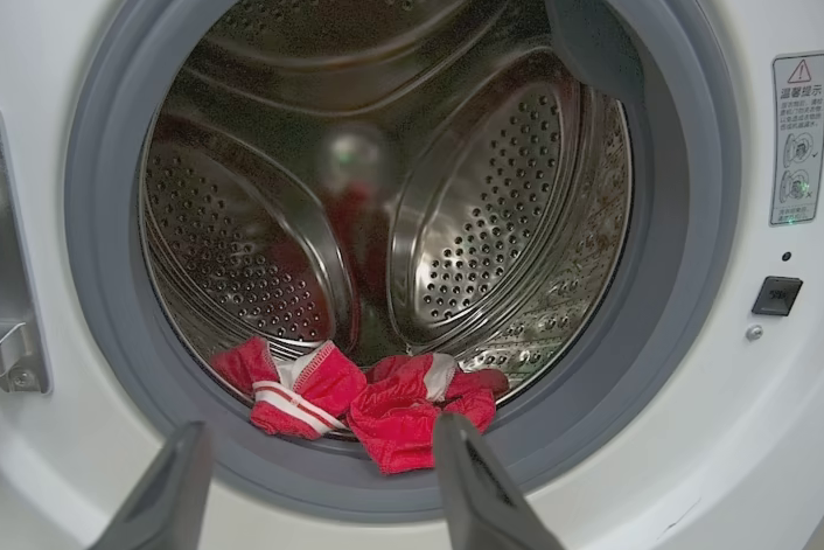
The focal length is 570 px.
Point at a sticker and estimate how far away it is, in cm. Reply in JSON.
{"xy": [798, 72], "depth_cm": 24.6}
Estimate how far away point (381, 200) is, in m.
0.582
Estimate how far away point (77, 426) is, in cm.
30.2
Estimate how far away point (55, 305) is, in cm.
27.1
